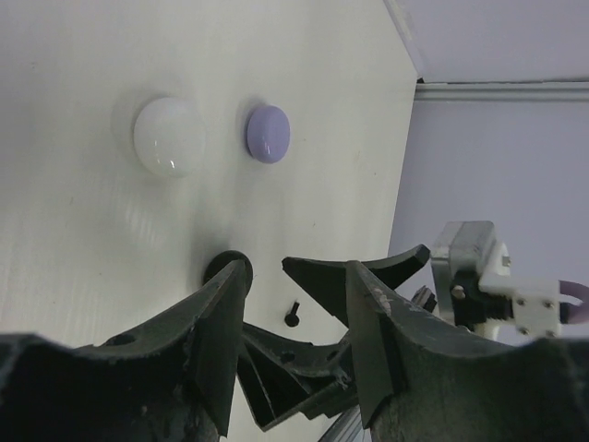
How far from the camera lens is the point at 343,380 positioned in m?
0.167

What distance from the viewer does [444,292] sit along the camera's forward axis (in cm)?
16.9

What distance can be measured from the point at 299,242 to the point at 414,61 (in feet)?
1.686

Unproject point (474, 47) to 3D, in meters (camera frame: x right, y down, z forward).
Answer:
(0.317, -0.307, 0.624)

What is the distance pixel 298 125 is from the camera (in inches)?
14.78

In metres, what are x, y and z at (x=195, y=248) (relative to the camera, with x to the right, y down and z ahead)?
(-0.075, 0.021, 0.275)

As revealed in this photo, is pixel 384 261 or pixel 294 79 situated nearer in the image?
pixel 384 261

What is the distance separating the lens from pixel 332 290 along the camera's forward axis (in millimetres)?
292

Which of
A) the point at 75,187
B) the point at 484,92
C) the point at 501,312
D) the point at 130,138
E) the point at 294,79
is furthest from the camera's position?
the point at 484,92

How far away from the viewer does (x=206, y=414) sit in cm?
8.2

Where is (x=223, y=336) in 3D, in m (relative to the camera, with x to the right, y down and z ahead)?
(-0.020, 0.032, 0.101)

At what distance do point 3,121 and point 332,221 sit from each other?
1.263 ft

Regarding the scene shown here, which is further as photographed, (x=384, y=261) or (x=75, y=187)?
(x=384, y=261)

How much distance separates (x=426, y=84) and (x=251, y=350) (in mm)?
774

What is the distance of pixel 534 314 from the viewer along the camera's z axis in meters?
0.145

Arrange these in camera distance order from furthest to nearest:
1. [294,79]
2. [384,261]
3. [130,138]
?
[294,79], [384,261], [130,138]

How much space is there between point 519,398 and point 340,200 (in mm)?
470

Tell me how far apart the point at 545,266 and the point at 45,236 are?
0.818m

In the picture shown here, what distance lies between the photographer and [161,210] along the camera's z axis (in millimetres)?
240

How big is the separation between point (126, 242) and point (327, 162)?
283 millimetres

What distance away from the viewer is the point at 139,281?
0.235 meters

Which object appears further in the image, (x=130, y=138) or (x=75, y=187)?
(x=130, y=138)

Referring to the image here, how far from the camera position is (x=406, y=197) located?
2.775ft
